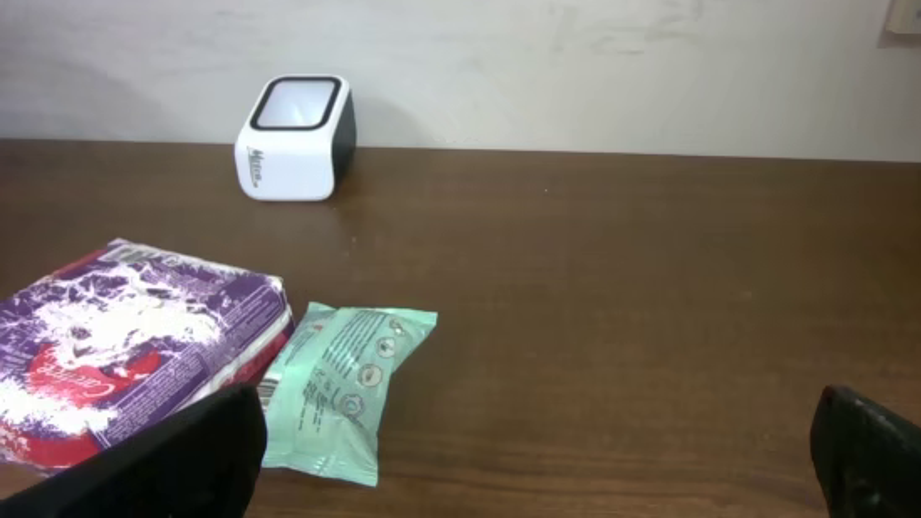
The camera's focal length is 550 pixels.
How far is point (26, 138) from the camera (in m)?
0.655
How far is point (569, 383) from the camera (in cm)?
32.9
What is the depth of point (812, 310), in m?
0.386
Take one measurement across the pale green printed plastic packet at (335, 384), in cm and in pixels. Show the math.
Actual size ≈ 9.5 cm
Endpoints: (303, 472), (364, 309)
Apparent size = √((364 - 303)² + (472 - 309)²) = 174 px
